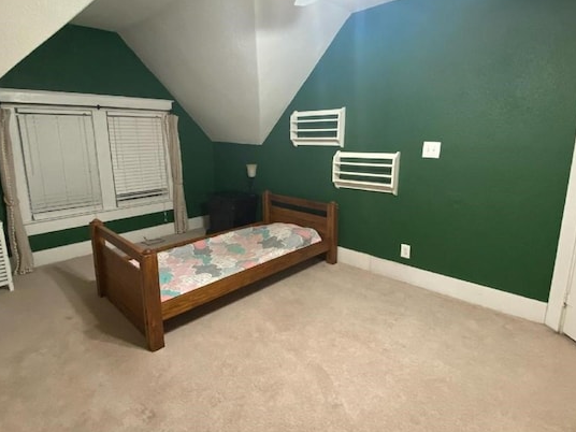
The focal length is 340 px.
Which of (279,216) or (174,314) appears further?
(279,216)

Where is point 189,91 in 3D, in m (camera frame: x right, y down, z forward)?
(-1.16, -1.45, 3.85)

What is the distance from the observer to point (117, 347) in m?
2.12

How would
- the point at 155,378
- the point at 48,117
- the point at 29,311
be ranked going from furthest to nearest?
the point at 48,117 → the point at 29,311 → the point at 155,378

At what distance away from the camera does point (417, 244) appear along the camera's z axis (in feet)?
9.65

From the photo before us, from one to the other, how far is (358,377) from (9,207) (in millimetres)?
3404

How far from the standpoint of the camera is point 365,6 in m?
2.80

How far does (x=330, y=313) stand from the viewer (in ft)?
8.39

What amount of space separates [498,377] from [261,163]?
9.90 feet

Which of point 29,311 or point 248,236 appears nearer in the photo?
point 29,311

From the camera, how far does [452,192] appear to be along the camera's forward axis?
2671 mm

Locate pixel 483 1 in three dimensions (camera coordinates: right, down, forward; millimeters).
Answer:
(1312, -1452, 2300)

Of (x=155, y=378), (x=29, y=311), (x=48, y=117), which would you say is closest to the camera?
(x=155, y=378)

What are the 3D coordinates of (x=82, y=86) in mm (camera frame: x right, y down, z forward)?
(-2189, -1377, 3437)

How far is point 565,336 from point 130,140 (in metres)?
4.33

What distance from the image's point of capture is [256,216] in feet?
14.0

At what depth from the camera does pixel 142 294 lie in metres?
2.03

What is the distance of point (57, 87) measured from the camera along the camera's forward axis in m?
3.28

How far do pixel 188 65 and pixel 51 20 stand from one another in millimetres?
1924

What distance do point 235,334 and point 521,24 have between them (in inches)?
108

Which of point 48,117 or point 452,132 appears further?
point 48,117

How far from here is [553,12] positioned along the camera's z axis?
6.84 ft

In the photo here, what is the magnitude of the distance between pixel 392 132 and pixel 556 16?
120 centimetres
